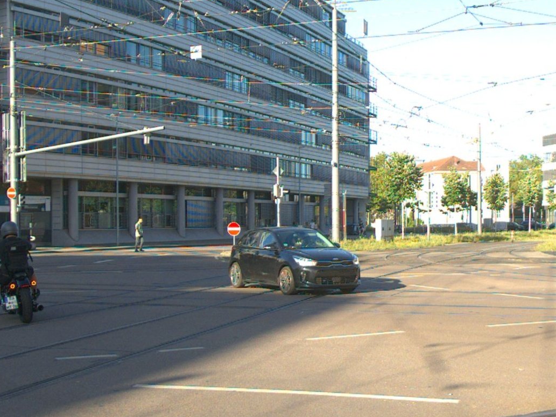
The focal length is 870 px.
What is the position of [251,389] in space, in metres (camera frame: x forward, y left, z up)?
(7.97, 0.25, -1.58)

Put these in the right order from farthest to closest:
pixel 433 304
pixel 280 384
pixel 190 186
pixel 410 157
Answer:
pixel 190 186 > pixel 410 157 > pixel 433 304 > pixel 280 384

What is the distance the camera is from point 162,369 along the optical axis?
9.27 metres

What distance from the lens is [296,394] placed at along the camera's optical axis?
767cm

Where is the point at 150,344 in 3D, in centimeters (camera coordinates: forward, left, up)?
(1135, 166, -169)

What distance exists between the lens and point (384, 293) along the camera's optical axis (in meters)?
18.7

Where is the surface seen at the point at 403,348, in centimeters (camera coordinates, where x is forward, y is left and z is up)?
(1048, -152, -162)

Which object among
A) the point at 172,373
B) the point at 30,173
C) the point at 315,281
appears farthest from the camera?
the point at 30,173

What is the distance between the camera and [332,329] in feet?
41.0

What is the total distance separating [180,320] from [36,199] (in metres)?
45.3

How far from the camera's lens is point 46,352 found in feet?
35.0

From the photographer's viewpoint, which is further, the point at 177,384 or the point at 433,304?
the point at 433,304

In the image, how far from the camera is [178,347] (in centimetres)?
1098

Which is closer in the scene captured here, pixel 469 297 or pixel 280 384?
pixel 280 384

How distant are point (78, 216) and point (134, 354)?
48.7 metres

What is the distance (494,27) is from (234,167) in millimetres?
57286

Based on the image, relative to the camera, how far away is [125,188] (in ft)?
208

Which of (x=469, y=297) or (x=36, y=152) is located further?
(x=36, y=152)

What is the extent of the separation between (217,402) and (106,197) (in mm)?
55222

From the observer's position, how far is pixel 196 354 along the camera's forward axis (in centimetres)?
1027

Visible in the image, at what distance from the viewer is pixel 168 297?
18.6 meters

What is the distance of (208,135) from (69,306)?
5419 cm

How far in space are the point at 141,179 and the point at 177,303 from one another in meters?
46.6
